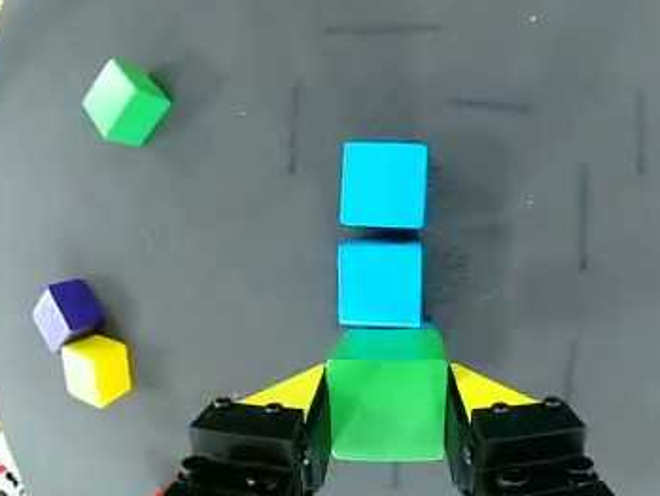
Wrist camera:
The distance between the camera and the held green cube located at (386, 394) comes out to 3.8 inches.
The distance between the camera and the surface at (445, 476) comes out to 6.8 inches.
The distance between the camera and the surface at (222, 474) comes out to 2.8 inches.
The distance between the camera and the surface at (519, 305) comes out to 6.2 inches.
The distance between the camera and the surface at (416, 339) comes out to 4.3 inches.
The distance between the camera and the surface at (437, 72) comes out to 6.2 inches.
